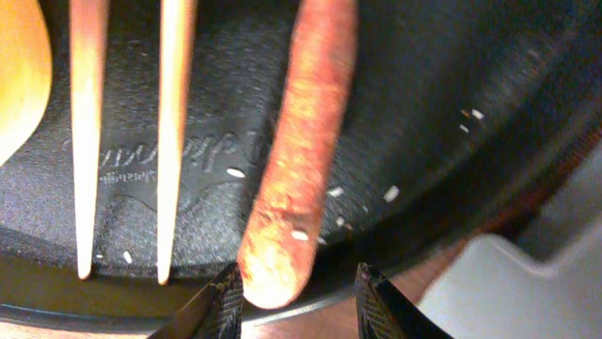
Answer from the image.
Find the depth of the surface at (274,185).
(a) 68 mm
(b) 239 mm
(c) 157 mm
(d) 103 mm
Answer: (d) 103 mm
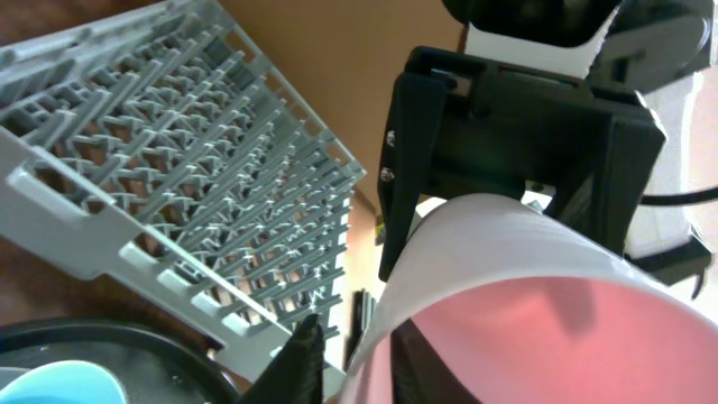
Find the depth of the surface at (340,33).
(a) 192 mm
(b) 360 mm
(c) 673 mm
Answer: (c) 673 mm
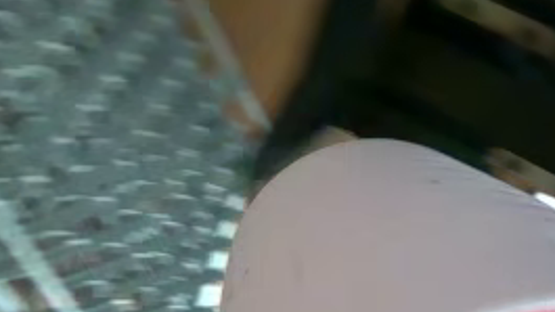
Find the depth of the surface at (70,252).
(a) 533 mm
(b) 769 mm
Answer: (a) 533 mm
